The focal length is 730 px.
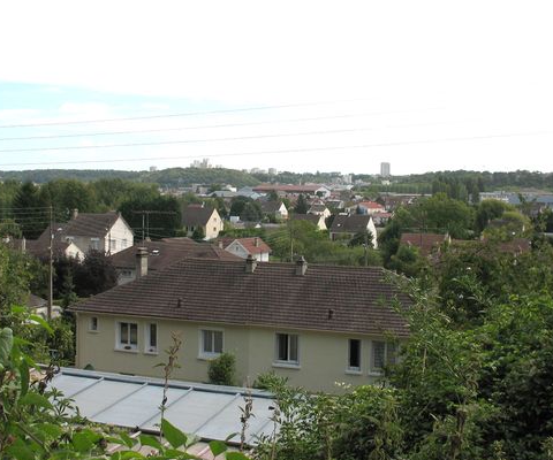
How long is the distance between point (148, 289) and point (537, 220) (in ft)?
47.3

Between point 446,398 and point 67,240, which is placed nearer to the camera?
point 446,398

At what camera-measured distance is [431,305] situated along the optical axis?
6.26 metres

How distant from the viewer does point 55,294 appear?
4719 cm

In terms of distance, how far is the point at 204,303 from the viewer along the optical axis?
24.8m

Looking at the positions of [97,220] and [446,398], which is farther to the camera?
[97,220]

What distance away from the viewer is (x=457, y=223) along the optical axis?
5713cm

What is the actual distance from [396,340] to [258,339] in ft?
52.6

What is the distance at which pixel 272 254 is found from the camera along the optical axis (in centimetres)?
7452

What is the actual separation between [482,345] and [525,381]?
0.61m

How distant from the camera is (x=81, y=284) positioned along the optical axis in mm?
46241

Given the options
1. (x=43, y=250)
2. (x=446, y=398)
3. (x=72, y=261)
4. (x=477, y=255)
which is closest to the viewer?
(x=446, y=398)

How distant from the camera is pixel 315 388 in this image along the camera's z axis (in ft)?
75.2

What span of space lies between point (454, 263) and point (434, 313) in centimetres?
828

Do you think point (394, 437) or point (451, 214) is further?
point (451, 214)

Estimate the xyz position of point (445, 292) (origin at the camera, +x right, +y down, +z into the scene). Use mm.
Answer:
(2709, 1011, 11773)

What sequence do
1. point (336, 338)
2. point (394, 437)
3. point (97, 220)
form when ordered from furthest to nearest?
point (97, 220) > point (336, 338) > point (394, 437)

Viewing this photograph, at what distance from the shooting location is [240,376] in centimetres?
2323

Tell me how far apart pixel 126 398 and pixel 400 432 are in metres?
8.82

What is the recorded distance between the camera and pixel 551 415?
5459 millimetres

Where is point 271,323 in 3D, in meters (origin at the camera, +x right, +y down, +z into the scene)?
(-0.17, 3.04, 23.46)

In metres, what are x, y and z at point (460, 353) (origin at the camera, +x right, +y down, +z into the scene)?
(1.37, 0.93, 5.47)

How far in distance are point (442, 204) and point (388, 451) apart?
194 feet
